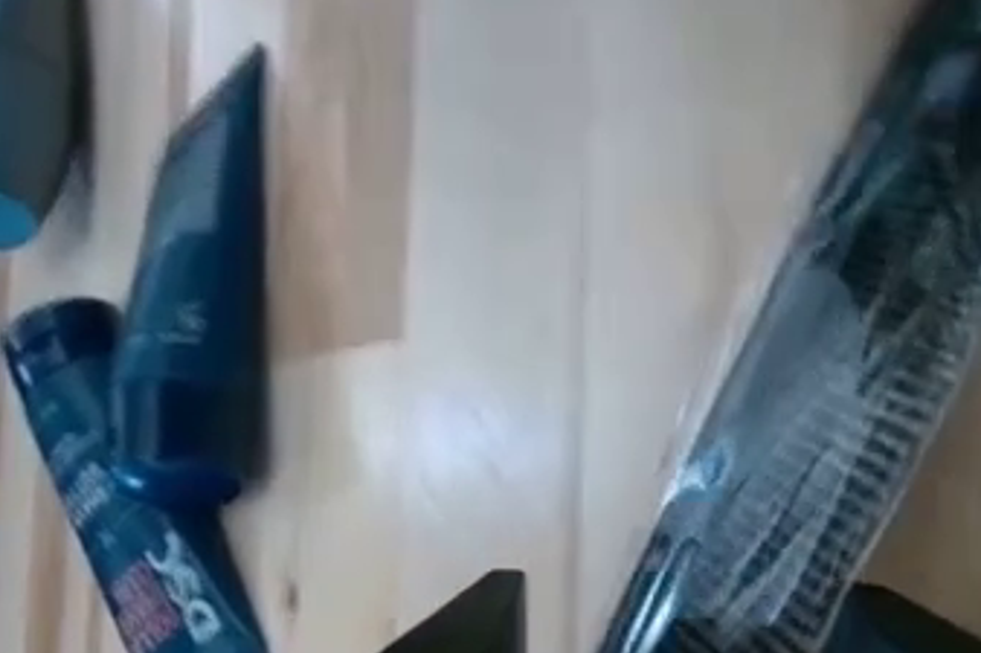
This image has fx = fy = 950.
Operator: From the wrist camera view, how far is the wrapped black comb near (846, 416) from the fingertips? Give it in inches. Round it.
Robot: Approximately 1in.
